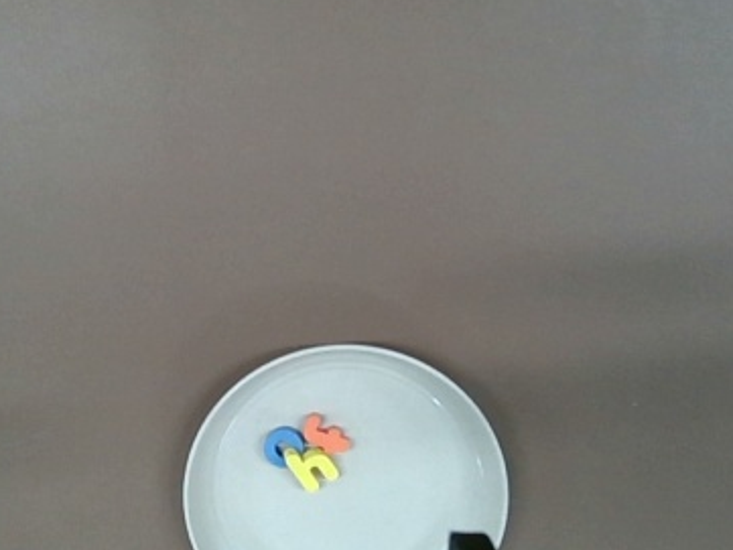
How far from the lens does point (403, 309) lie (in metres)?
0.490

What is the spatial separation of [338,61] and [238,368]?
196mm

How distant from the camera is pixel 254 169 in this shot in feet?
1.534

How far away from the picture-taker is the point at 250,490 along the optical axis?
499 millimetres

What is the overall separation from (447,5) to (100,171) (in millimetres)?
227

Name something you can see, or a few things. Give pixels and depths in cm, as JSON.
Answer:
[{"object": "beige plate", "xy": [435, 475], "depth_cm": 50.8}]

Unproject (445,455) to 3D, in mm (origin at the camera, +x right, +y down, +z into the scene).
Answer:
(48, 114, 505)

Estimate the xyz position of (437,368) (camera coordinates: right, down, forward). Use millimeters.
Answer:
(43, 58, 499)

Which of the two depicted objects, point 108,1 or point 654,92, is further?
point 654,92

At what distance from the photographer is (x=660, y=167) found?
48.6cm

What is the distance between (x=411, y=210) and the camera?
1.573 feet

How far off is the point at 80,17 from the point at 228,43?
0.089m

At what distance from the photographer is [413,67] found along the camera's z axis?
1.524 feet

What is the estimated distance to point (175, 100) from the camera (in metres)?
0.457

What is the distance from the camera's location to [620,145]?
1.582 ft

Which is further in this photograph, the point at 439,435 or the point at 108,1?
the point at 439,435

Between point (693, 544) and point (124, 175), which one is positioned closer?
point (124, 175)

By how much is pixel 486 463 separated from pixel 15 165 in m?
0.342
